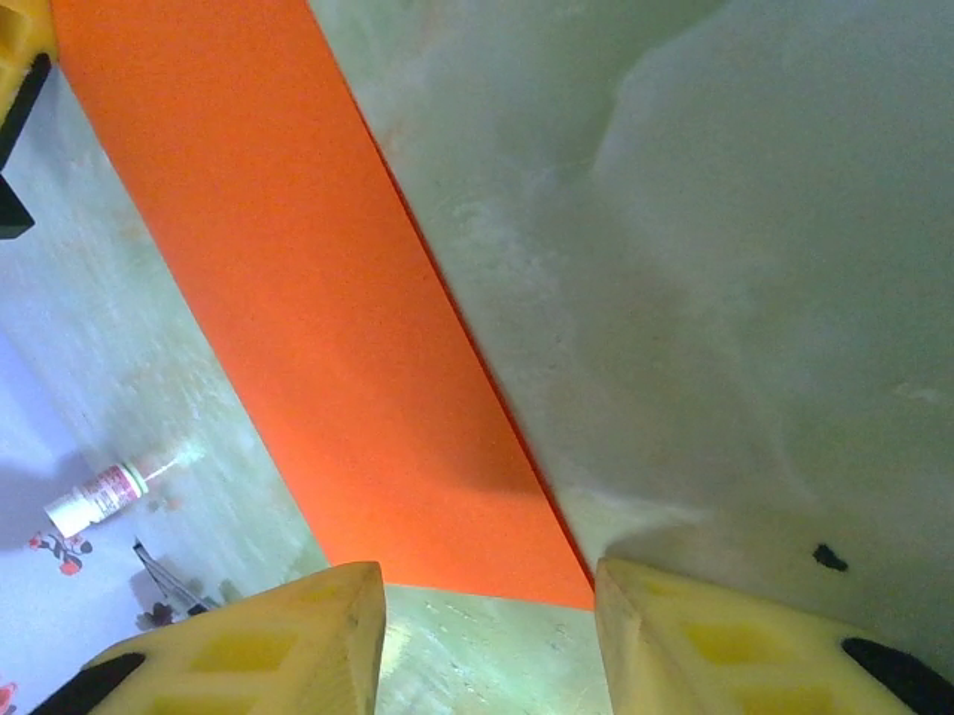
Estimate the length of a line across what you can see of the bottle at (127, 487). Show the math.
Real span ≈ 2.8 cm
Endpoints: (114, 465), (135, 500)
Span in the image = √((135 - 114)² + (500 - 465)²) = 41 px
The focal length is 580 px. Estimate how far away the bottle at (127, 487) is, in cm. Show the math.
Depth = focal length × real span / span in the image = 580 × 2.8 / 41 = 39.6 cm
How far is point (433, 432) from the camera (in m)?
0.107
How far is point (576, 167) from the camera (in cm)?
6.2
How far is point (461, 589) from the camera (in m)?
0.131
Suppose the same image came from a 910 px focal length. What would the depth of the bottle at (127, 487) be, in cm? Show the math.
Depth = focal length × real span / span in the image = 910 × 2.8 / 41 = 62.1 cm
